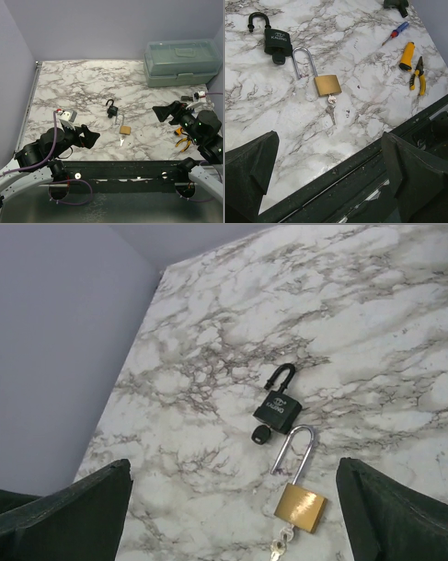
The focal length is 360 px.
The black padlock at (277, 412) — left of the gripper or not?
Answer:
No.
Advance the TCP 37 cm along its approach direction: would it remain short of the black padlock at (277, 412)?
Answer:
No.
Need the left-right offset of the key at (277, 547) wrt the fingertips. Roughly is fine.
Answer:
Right: 4 cm.
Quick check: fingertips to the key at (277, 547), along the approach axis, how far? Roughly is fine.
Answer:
9 cm.
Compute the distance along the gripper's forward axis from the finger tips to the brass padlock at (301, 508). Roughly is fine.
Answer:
12 cm.
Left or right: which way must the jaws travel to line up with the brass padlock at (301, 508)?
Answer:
Right.
